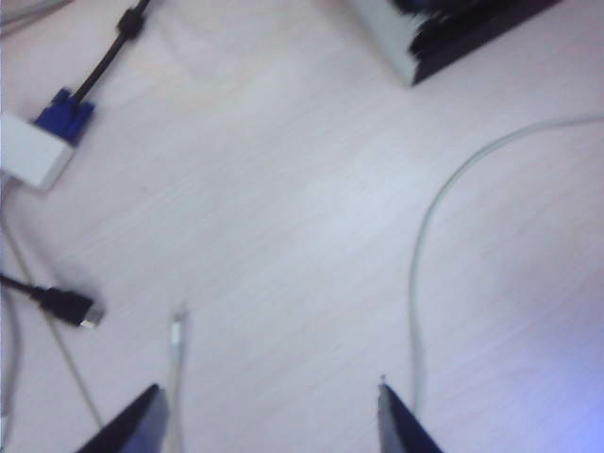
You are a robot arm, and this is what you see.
As for the spot at (568, 59) and the black plug at (72, 306), the farther away is the spot at (568, 59).
For the spot at (459, 429) versus the spot at (99, 116), the deeper object is the spot at (99, 116).
The straight-line distance between the black plug at (72, 306) and the blue plug at (64, 117) is 14.3 centimetres.
